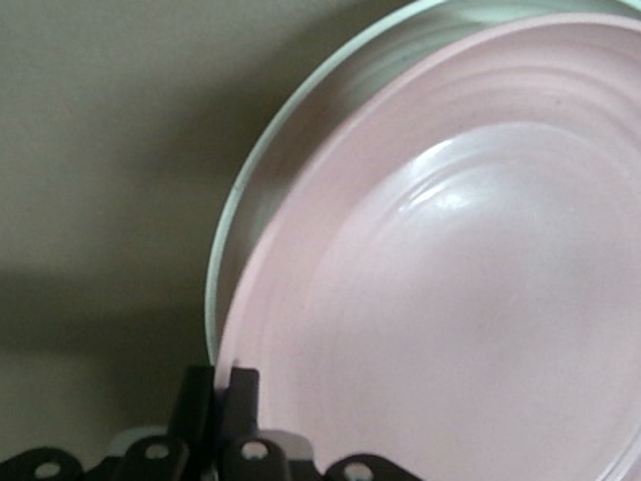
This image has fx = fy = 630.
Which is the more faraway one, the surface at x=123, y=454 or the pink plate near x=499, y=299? The pink plate near x=499, y=299 is further away.
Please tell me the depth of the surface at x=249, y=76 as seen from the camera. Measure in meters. That's 0.183 meters.
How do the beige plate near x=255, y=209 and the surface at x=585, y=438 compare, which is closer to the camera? Should be the beige plate near x=255, y=209.
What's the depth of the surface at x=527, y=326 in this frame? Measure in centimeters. 20.5 centimeters, roughly.
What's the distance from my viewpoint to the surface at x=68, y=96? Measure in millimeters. Around 170 millimeters.
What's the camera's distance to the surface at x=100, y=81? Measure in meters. Roughly 0.171 meters from the viewpoint.
